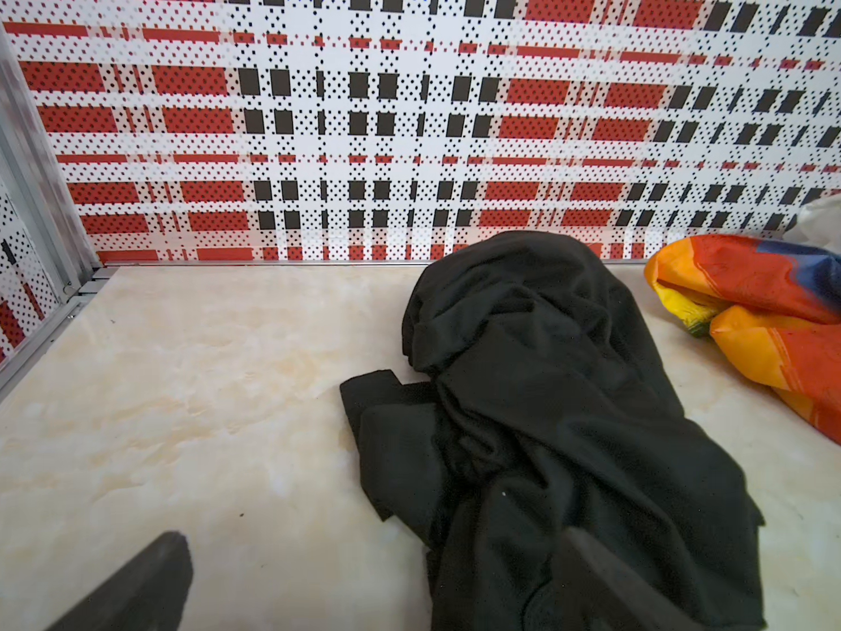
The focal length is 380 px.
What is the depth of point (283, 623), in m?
0.175
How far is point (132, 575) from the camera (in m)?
0.077
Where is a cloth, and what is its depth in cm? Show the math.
Position in the image: (542, 437)
Edges: (401, 519), (684, 418)
Size in the image = √((684 - 401)² + (519 - 418)²) = 300 px
Real size ≈ 13.6 cm
Depth = focal length · real size / size in the image = 380 · 13.6 / 300 = 17.2 cm
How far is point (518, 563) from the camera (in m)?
0.150
